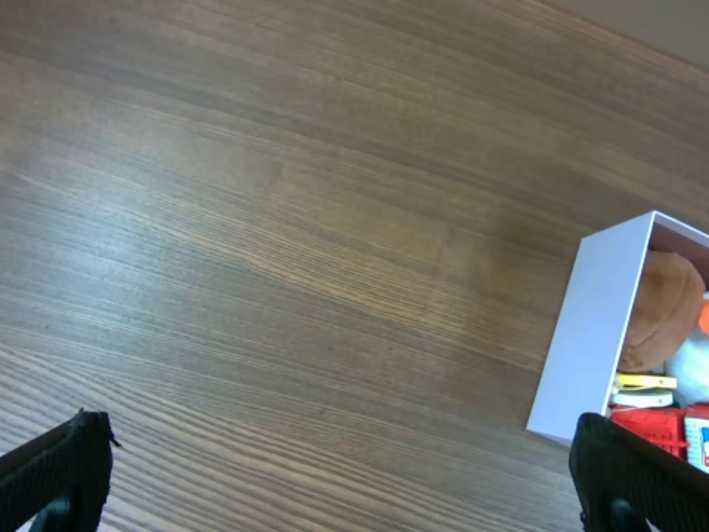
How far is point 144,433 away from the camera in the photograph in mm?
366

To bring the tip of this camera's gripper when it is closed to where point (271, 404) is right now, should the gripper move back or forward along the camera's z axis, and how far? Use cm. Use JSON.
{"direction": "forward", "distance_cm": 29.1}

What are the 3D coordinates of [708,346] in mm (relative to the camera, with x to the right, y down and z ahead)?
(288, 66, 392)

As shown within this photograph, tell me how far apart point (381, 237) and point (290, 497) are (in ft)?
0.75

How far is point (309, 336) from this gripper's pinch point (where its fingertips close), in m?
0.31

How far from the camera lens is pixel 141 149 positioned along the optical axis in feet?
1.35

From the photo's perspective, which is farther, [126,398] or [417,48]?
[417,48]

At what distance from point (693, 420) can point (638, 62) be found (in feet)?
1.23

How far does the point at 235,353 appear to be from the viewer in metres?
0.39

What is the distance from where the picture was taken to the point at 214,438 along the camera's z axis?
14.71 inches

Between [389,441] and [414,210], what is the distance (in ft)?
0.67

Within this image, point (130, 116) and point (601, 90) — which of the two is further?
point (601, 90)

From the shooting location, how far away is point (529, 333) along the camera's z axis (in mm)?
438

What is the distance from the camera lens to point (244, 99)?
0.44m

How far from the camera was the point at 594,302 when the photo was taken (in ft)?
1.31

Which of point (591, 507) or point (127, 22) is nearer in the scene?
point (591, 507)

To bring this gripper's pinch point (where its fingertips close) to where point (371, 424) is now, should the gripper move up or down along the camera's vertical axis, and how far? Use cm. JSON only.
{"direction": "down", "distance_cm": 9.8}

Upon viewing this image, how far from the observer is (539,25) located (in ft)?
1.68

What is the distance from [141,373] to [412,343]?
0.735ft

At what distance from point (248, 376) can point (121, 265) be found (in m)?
0.14

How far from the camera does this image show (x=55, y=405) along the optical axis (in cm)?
35.9

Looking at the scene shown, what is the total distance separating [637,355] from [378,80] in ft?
1.08

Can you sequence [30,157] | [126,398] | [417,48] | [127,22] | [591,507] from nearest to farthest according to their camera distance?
[591,507], [126,398], [30,157], [127,22], [417,48]

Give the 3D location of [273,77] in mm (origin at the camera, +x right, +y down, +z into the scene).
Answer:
(-75, -176, 446)

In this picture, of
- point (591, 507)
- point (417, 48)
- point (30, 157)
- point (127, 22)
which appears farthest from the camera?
point (417, 48)

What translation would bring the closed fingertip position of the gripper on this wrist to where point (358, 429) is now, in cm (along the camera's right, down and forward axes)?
(0.6, 10.1, 29.9)

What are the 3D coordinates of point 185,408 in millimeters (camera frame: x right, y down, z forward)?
(-134, 113, 375)
